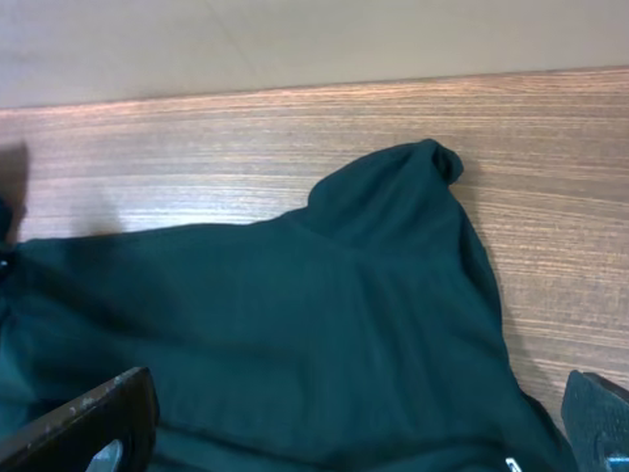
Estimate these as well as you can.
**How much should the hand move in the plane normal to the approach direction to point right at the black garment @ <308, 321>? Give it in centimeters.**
5.0 cm left, then 13.6 cm down

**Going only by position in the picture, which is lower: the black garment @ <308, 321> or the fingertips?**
the fingertips

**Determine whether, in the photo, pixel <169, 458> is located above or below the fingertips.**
below

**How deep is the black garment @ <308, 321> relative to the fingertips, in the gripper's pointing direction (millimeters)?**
~213 mm

